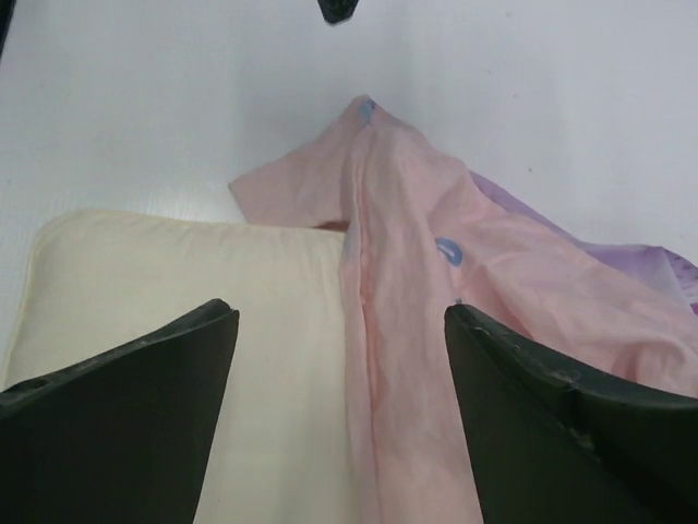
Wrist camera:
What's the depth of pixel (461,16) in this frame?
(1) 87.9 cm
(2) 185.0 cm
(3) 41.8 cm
3
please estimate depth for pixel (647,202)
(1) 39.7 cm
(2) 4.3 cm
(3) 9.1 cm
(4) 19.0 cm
1
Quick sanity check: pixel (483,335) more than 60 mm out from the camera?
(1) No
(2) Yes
2
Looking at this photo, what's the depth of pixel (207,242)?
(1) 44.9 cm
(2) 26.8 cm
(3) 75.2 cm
2
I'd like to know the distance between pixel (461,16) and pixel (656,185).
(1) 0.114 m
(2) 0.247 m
2
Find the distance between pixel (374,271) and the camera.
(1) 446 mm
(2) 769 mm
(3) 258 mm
3
